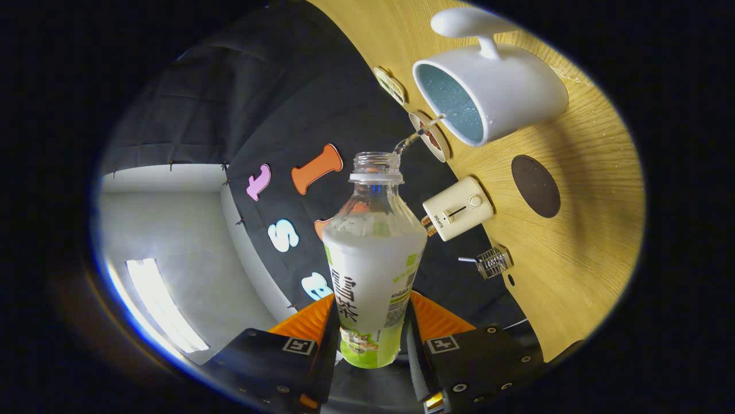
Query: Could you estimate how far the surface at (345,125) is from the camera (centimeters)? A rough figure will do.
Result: 74
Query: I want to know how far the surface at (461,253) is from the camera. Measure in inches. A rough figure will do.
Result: 26
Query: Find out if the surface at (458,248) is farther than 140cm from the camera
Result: no
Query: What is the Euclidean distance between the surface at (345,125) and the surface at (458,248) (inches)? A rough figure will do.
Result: 29
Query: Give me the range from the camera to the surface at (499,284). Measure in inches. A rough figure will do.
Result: 24
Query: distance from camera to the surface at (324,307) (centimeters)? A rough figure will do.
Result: 11
